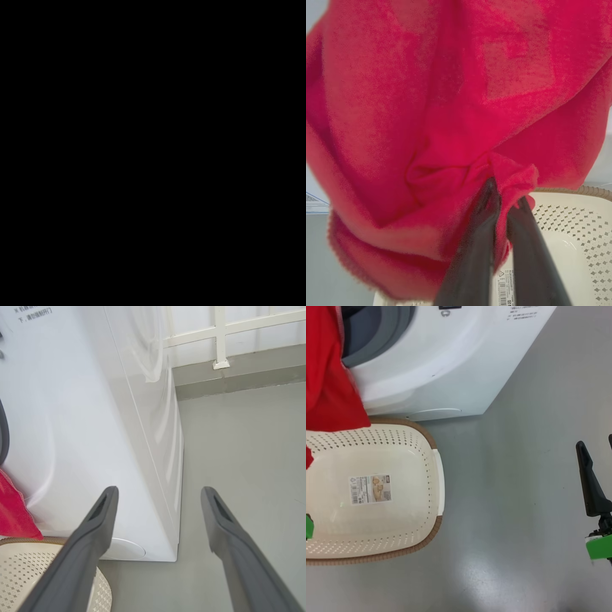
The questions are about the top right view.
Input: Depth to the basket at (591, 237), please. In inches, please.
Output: 11.5 in
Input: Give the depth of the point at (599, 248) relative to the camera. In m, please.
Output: 0.280 m
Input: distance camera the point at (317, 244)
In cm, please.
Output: 34.2 cm
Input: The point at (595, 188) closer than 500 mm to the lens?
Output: yep
